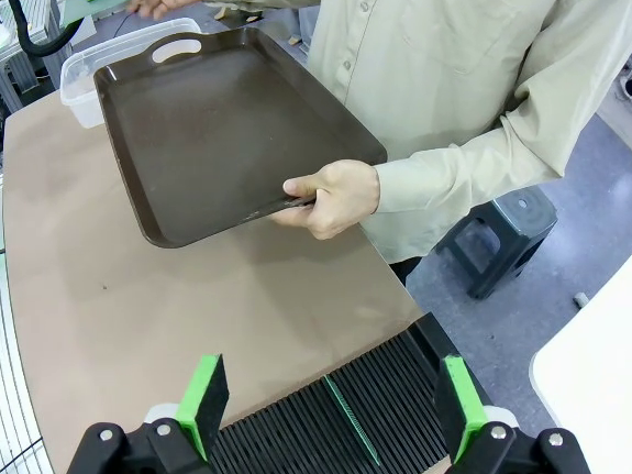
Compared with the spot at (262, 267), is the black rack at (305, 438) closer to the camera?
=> yes
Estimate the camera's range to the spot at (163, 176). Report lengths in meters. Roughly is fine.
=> 0.44 meters
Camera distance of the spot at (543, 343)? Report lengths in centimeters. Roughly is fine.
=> 142 centimeters
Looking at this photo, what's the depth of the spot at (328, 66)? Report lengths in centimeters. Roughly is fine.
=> 59 centimeters
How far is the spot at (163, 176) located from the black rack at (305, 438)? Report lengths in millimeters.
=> 365 millimeters
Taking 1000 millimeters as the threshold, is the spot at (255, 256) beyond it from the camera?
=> no
